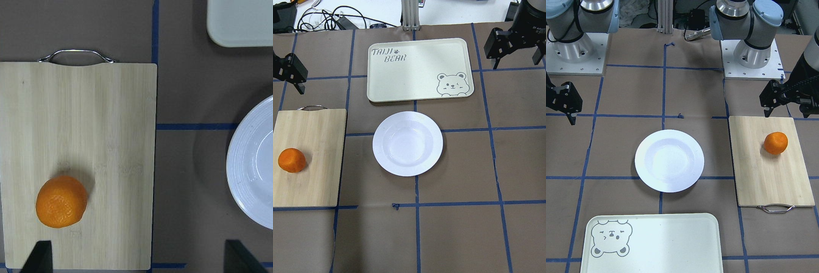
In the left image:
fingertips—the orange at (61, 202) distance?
23.9 centimetres

